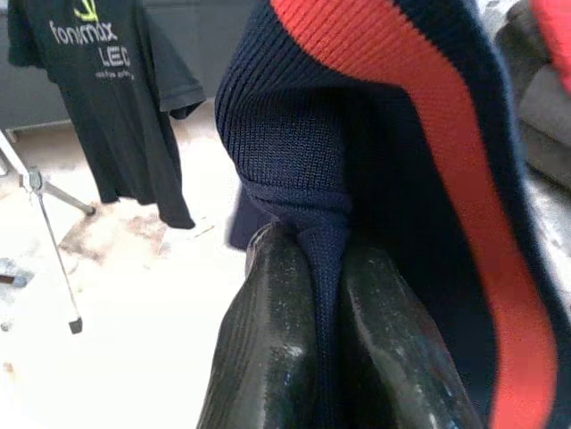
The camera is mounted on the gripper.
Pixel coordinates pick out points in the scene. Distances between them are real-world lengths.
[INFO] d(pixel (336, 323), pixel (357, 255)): 14 millimeters
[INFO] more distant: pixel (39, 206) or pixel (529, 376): pixel (39, 206)
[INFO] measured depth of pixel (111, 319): 889 millimeters
